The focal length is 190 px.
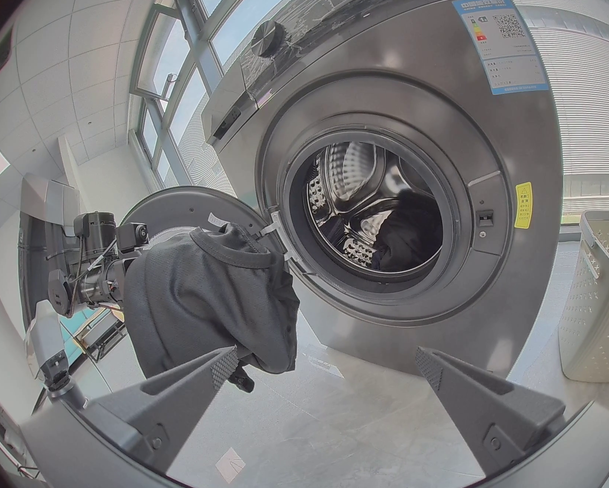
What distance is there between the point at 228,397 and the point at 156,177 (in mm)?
3671

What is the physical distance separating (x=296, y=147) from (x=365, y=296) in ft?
1.019

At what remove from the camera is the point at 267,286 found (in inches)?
6.38

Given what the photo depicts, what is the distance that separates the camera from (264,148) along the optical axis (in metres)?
0.334

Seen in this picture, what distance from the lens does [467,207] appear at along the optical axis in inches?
7.15

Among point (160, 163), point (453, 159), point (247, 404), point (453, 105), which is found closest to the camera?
point (453, 105)

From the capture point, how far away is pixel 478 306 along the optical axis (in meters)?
0.216

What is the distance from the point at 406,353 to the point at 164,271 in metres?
0.501

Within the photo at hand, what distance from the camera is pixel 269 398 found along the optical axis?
0.547 metres

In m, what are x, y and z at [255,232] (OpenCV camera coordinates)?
(-0.103, -0.025, 0.404)

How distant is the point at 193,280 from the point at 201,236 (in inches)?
1.52

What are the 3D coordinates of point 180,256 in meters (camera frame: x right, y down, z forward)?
(-0.104, 0.009, 0.147)

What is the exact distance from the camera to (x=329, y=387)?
50.5 centimetres

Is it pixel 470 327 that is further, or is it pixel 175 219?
pixel 175 219

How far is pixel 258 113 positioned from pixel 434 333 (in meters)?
0.518

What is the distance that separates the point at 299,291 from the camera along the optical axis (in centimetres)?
53.1

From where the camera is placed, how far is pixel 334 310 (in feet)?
1.562

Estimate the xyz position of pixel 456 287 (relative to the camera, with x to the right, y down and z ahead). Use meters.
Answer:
(0.231, 0.066, 0.237)

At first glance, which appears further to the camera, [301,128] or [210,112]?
[210,112]

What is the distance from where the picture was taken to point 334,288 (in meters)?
0.433

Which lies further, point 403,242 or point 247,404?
point 247,404

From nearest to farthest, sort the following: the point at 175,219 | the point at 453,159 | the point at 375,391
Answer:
the point at 453,159 < the point at 175,219 < the point at 375,391

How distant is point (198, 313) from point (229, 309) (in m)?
0.027
